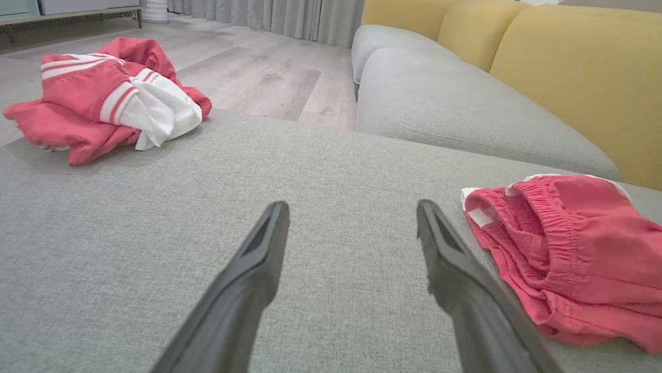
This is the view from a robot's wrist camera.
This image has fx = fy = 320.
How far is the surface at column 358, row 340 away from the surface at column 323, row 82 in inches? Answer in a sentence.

The surface at column 323, row 82 lies at a distance from the surface at column 358, row 340 of about 80.3 inches.

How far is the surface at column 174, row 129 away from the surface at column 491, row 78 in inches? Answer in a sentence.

The surface at column 491, row 78 lies at a distance from the surface at column 174, row 129 of about 48.3 inches.

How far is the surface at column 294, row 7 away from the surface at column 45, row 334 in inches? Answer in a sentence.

The surface at column 45, row 334 lies at a distance from the surface at column 294, row 7 of about 147.6 inches.

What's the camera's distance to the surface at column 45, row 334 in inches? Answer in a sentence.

From the lens, the surface at column 45, row 334 is about 6.6 inches away.

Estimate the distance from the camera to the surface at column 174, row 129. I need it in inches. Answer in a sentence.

Along the camera's viewing axis, the surface at column 174, row 129 is 13.7 inches out.

